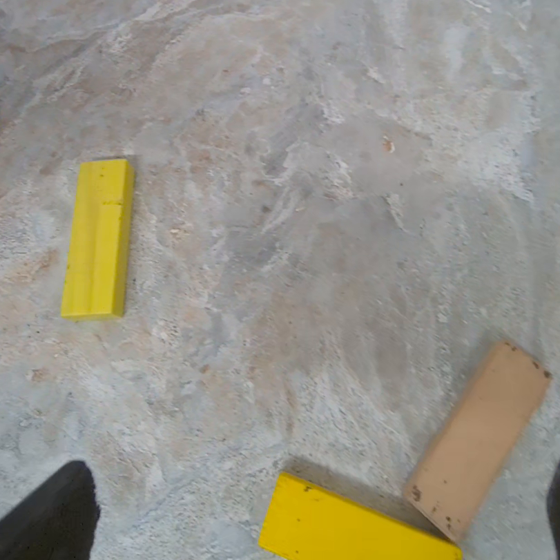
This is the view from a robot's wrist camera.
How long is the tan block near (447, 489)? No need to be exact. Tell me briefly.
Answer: Approximately 9 centimeters.
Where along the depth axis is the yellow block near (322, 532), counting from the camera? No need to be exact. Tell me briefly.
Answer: Approximately 22 centimeters.
